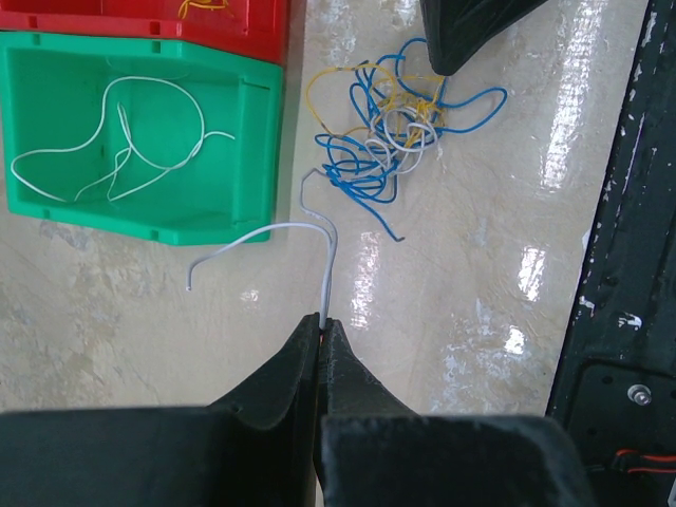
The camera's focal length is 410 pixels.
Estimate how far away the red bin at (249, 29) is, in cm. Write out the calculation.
Real size ≈ 14.7 cm
Edge pixels: (48, 32), (286, 32)
Size in the image = 286 - 48 = 238 px
Depth = focal length × real size / size in the image = 410 × 14.7 / 238 = 25.3 cm
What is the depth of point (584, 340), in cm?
27.8
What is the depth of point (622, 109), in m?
0.248
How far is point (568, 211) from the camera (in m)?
0.268
